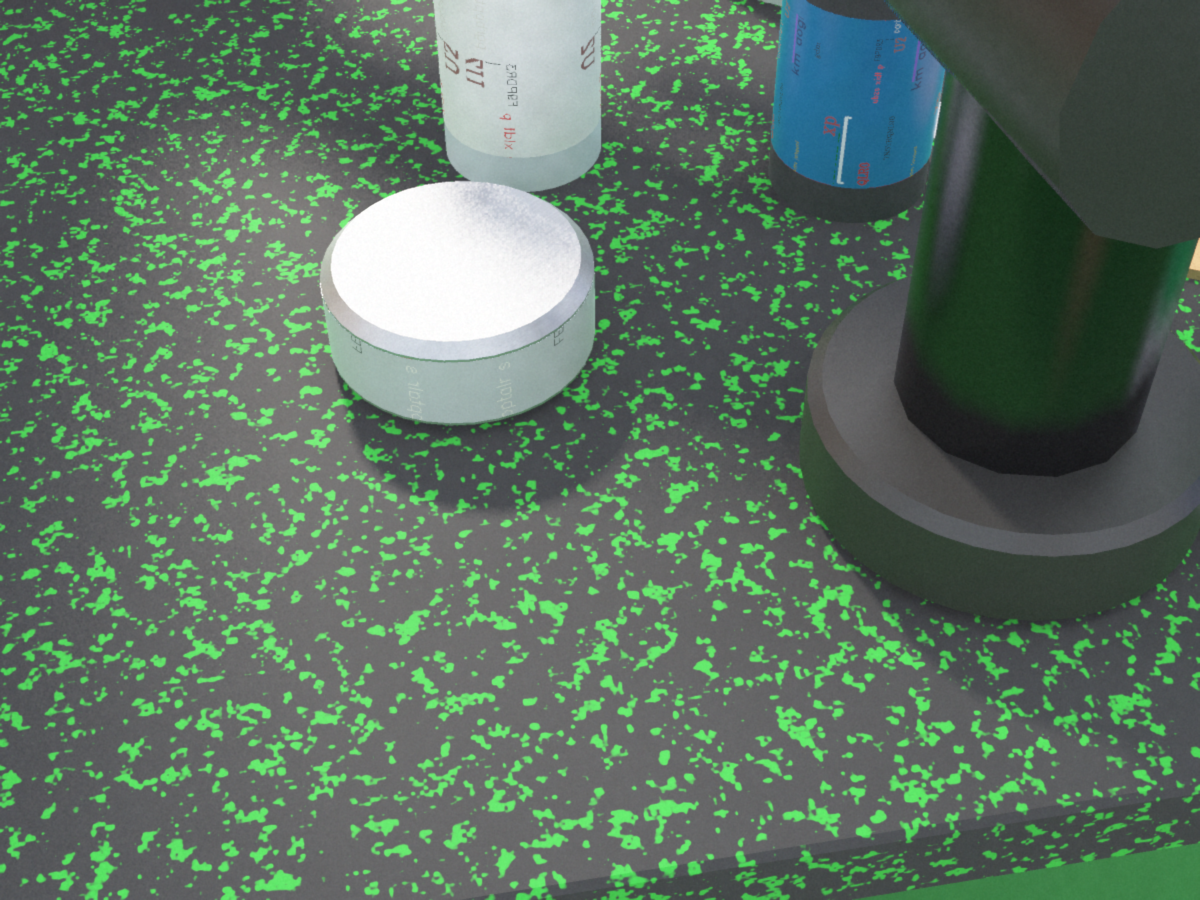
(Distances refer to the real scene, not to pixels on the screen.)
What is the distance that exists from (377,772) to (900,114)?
0.278 meters

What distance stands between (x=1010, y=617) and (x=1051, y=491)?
0.037 meters

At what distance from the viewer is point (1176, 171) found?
35.9 cm

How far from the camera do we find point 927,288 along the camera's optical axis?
435mm

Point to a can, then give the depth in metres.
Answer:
(459,302), 0.501 metres

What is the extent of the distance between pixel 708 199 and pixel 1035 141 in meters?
0.248

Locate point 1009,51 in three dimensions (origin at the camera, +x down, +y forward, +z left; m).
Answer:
(-0.083, 0.348, -0.085)

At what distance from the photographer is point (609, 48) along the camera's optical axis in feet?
2.166

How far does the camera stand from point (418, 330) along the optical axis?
49.2 cm

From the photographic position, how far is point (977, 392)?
43.7cm

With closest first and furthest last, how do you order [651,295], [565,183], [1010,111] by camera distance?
[1010,111] < [651,295] < [565,183]

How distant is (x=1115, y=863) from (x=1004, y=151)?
93.5cm

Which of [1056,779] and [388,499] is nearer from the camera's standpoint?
[1056,779]

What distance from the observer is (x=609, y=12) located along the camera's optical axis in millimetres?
679

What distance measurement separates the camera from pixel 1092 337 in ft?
1.359

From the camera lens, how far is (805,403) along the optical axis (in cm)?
48.5

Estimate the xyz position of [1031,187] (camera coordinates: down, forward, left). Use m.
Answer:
(-0.061, 0.388, -0.100)

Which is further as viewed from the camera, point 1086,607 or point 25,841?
point 1086,607
